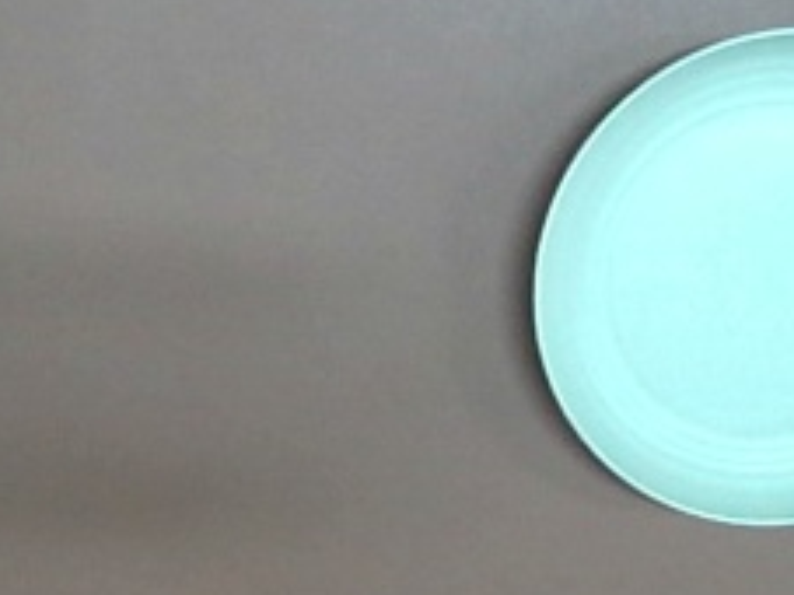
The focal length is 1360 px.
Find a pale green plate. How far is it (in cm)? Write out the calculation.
Pixel: (792, 250)
Edges: (788, 29), (788, 523)
Apparent size = 523 - 29 = 494 px
Real size ≈ 22.5 cm
Depth = focal length × real size / apparent size = 1360 × 22.5 / 494 = 61.9 cm
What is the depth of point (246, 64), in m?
0.613
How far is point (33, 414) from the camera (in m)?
0.662
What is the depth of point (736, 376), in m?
0.632
